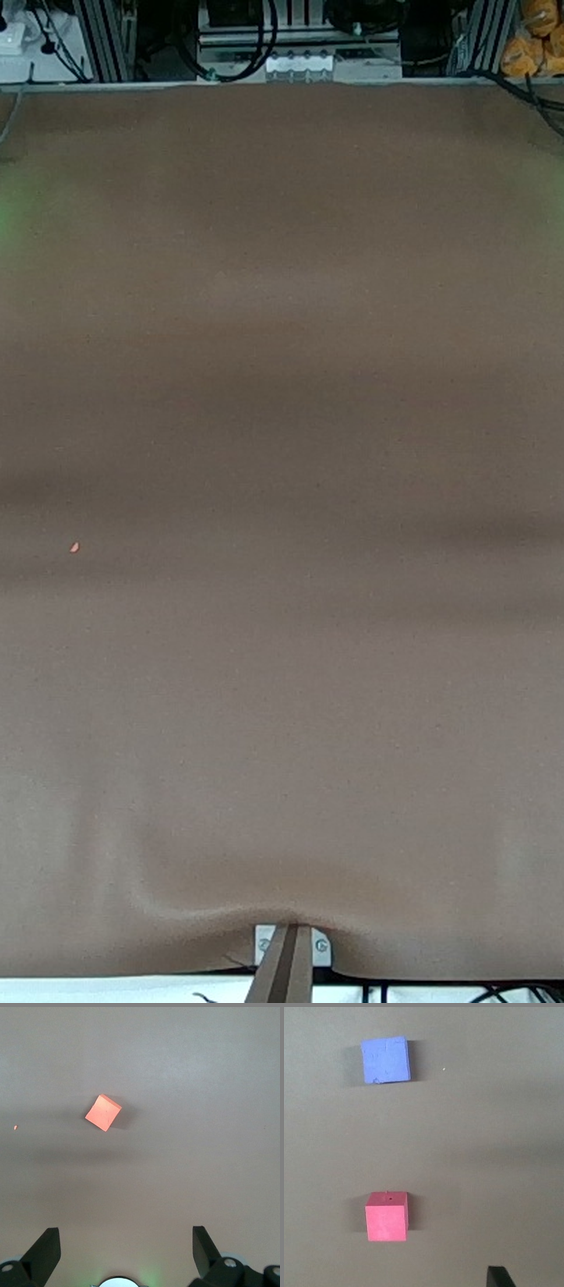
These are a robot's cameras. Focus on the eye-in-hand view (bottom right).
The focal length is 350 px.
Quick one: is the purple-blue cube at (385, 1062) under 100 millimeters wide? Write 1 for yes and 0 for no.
1
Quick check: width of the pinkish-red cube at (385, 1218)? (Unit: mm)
66 millimeters
